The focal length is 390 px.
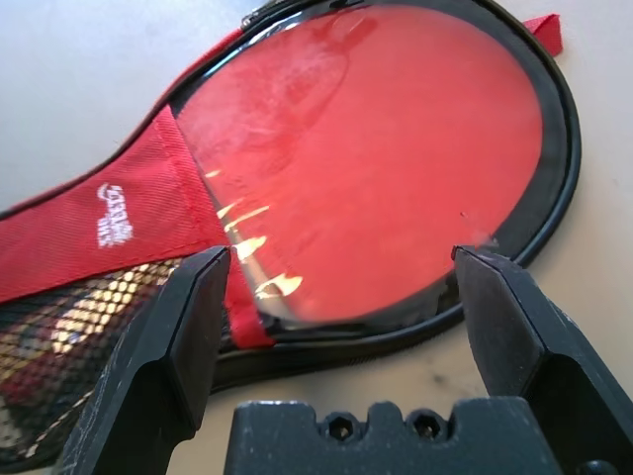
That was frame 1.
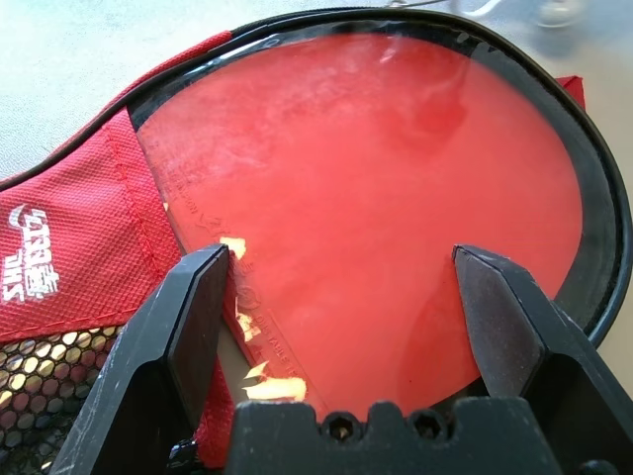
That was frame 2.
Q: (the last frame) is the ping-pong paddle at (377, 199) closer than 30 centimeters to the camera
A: yes
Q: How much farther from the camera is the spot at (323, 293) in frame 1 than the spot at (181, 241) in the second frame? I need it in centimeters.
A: 2.4
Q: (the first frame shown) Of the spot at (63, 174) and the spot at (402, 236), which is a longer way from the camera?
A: spot at (63, 174)
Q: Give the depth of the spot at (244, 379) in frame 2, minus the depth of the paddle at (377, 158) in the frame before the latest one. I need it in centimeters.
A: -5.6
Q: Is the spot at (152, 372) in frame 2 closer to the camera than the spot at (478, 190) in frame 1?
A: yes
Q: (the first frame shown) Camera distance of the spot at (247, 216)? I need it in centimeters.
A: 17.2
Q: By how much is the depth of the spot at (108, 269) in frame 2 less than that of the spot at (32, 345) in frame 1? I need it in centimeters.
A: 3.4
